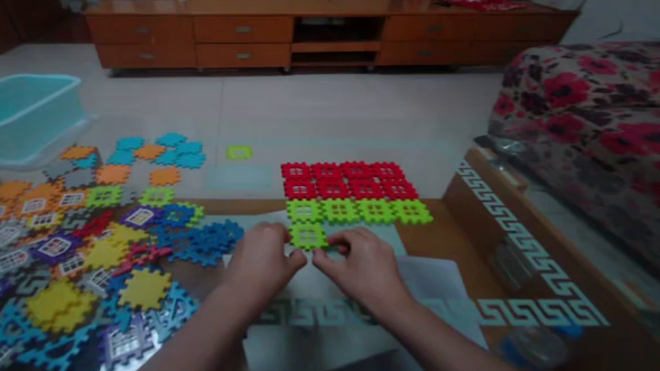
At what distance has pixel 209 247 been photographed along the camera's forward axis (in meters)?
0.505

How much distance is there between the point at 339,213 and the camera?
58.9cm

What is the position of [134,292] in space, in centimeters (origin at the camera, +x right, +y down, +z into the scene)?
(-23.7, 16.8, 44.6)

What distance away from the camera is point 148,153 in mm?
637

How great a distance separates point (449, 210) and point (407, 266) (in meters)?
0.270

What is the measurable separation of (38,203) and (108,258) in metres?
0.197

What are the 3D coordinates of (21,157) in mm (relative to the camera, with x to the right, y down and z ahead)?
(-587, -56, 580)

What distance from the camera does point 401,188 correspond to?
0.651 meters

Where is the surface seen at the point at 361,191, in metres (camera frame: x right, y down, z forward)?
(0.049, 0.009, 0.634)

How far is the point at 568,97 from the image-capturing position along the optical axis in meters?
1.054

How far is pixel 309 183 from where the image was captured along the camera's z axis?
2.071 feet

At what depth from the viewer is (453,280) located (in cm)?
90.4

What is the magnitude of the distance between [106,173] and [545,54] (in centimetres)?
127.3

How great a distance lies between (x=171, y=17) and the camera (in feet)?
4.595

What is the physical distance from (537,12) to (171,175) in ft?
7.125

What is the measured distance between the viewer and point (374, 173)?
2.209 feet

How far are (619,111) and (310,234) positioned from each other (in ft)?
3.171
